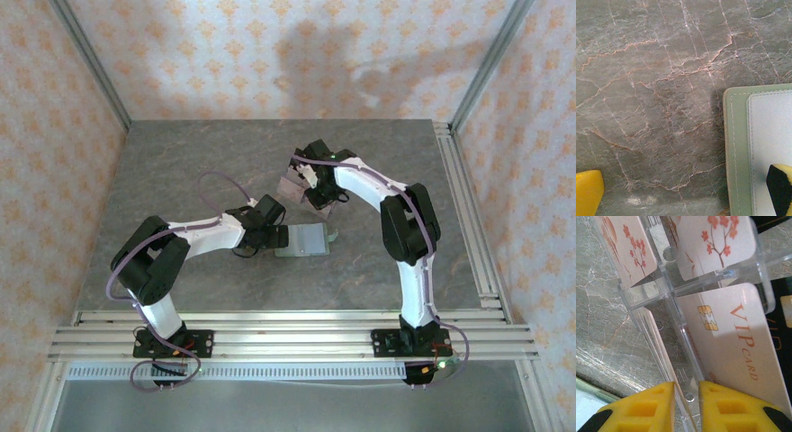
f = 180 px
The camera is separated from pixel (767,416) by 0.059 m.
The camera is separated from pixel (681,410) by 0.136 m.
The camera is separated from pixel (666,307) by 0.116 m.
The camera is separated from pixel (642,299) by 0.119 m.
